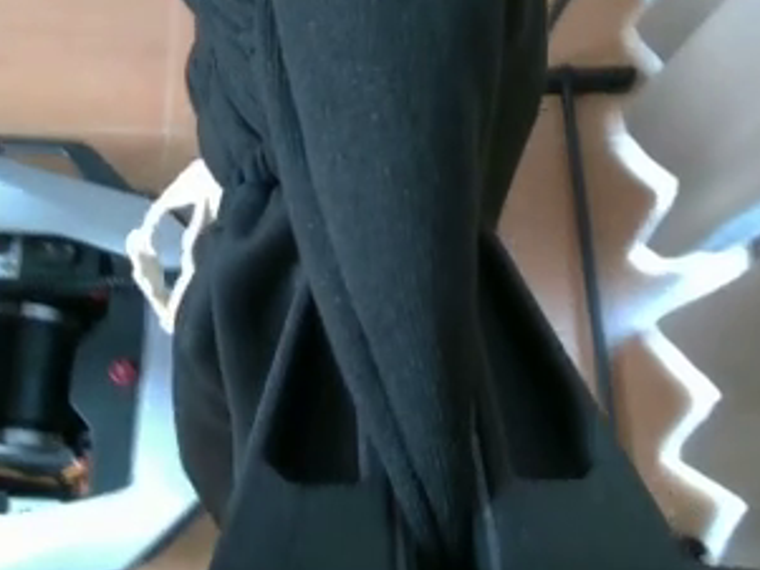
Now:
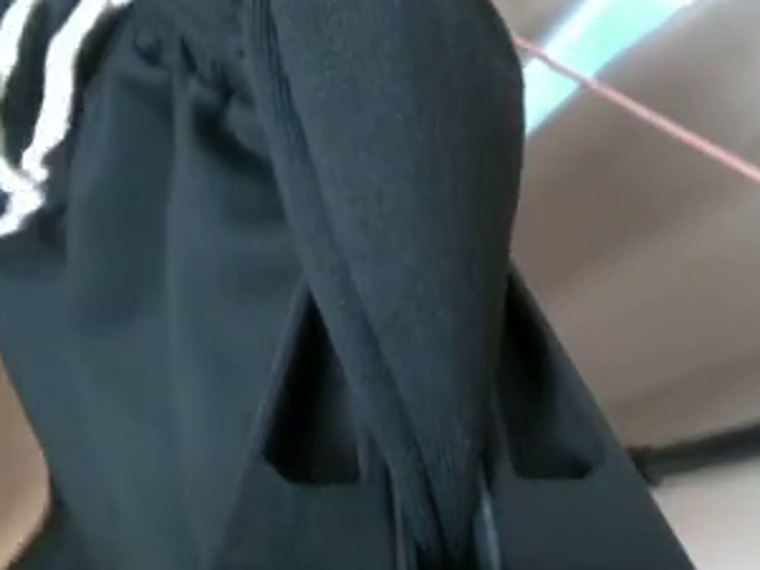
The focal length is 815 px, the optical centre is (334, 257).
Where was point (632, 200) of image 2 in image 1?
out of view
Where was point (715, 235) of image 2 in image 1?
out of view
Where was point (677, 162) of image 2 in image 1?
out of view
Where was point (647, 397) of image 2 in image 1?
out of view
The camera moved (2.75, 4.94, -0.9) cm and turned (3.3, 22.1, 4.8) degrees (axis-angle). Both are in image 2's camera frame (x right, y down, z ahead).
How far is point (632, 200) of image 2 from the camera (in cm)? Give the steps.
Match in image 1: out of view, so can't triangulate
Depth by eye ~ 79.9 cm
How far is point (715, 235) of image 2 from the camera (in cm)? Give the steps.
Match in image 1: out of view, so can't triangulate
Depth by eye ~ 62.8 cm
